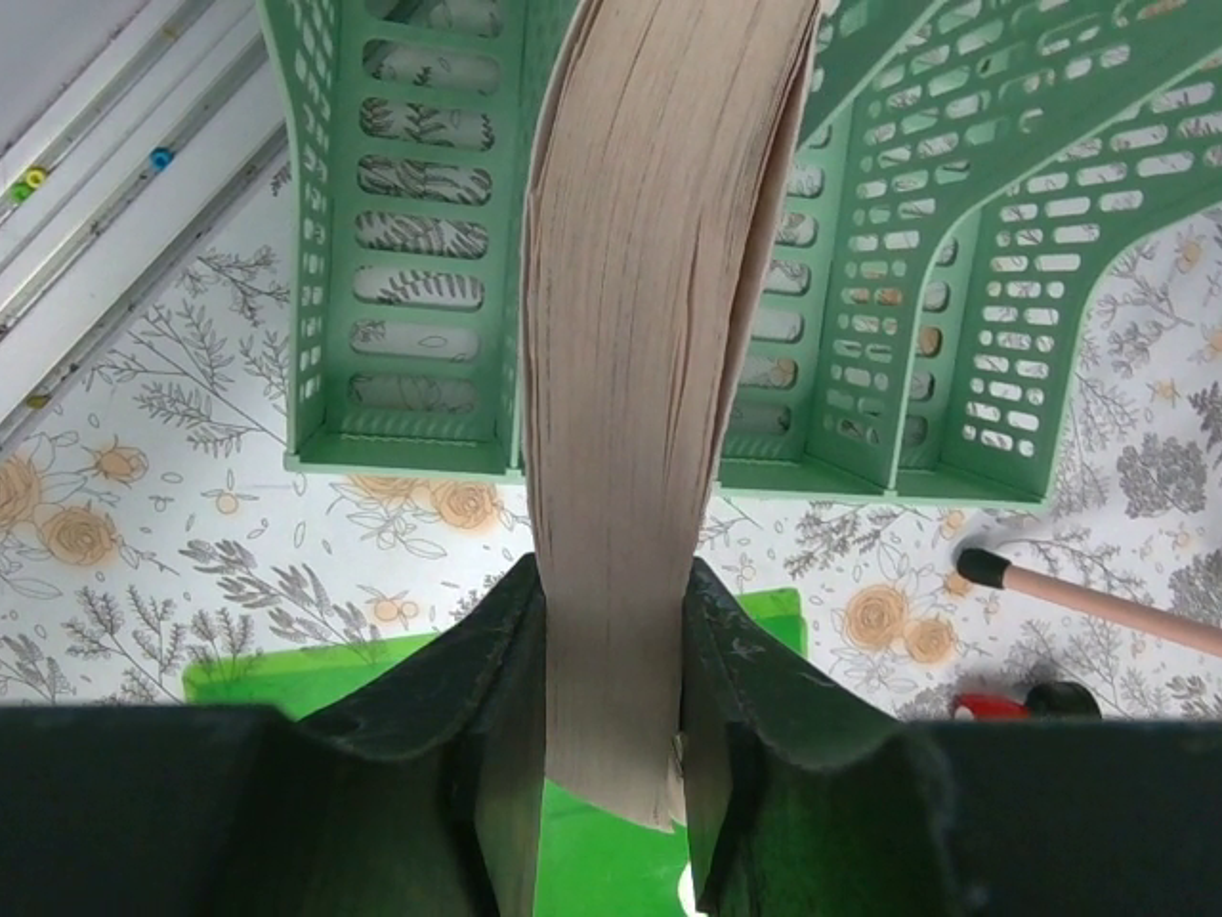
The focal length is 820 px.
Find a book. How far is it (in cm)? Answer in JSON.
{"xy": [671, 115], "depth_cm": 9.5}
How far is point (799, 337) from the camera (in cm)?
41.8
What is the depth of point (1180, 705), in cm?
53.5
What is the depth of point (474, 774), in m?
0.066
